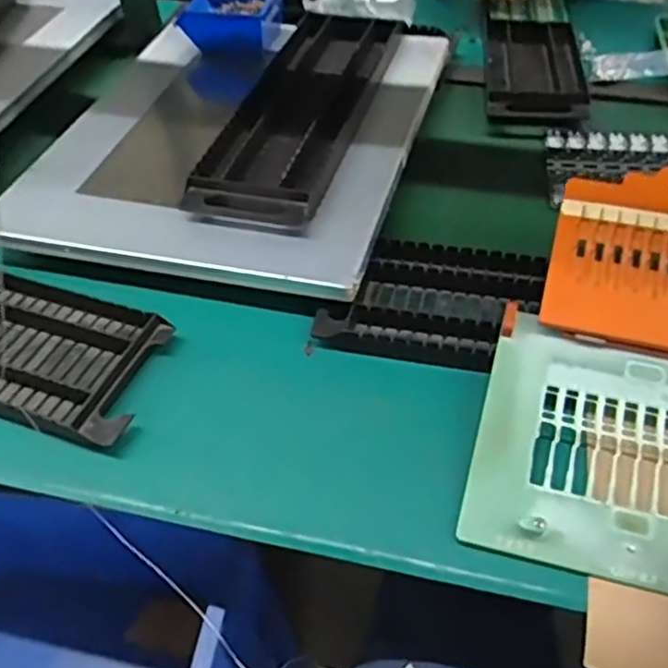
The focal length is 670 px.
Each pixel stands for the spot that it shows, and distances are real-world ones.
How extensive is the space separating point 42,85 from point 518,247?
676 mm

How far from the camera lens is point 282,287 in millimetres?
667

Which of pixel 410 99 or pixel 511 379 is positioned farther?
pixel 410 99

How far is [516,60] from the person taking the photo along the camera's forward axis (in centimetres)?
100.7

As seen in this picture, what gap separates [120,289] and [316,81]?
39.4 cm

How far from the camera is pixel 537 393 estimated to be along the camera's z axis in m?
0.569

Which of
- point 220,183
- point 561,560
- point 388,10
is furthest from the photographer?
point 388,10

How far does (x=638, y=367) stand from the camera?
56.4 cm

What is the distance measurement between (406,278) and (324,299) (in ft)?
0.310

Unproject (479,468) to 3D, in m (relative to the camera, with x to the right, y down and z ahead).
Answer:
(0.120, 0.111, 0.540)

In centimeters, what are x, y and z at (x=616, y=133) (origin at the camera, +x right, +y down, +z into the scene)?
(37.8, -26.8, 87.3)

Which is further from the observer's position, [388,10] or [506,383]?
[388,10]

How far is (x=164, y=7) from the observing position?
1.131m

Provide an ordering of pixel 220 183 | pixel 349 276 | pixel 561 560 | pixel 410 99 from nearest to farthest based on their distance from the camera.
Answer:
pixel 561 560
pixel 349 276
pixel 220 183
pixel 410 99

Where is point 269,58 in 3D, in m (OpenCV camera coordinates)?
(-0.087, -0.381, 0.948)

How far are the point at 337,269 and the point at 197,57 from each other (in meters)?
0.503

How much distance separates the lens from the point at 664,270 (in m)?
0.583

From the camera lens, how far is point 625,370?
1.857 feet

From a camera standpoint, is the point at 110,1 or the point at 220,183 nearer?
the point at 220,183

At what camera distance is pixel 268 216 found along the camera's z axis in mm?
701

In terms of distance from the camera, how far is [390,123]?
2.746ft

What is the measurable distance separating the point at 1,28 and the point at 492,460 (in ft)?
3.222

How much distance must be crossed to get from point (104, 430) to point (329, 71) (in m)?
0.569
